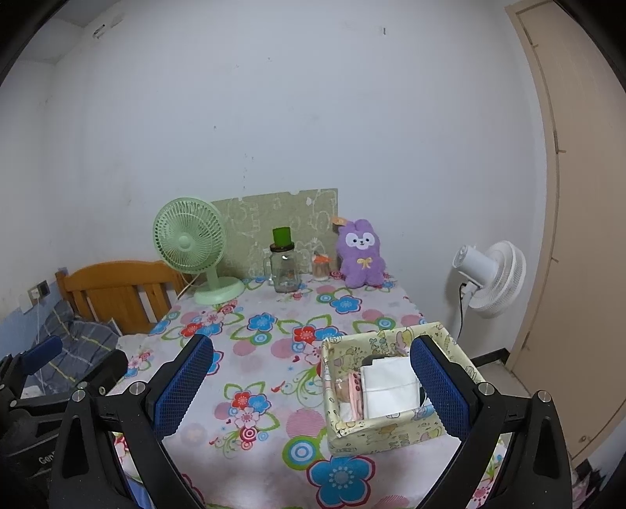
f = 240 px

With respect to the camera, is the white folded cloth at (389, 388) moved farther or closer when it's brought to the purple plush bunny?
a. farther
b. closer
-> a. farther
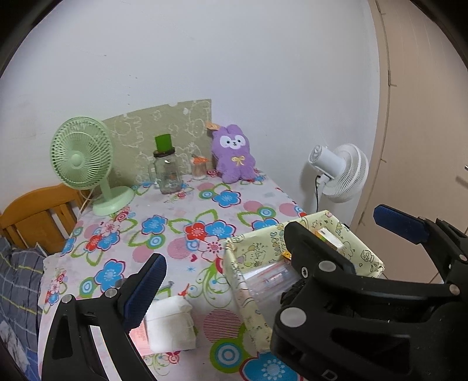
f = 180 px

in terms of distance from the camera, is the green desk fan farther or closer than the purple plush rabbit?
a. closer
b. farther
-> a. closer
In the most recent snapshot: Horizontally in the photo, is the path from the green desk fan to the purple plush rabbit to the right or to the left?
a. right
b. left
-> a. right
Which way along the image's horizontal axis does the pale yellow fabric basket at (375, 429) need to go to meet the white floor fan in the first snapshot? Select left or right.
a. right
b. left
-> a. right
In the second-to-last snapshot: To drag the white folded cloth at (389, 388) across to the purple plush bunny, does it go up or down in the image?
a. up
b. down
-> a. up
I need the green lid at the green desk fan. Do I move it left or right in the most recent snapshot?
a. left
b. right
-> a. left
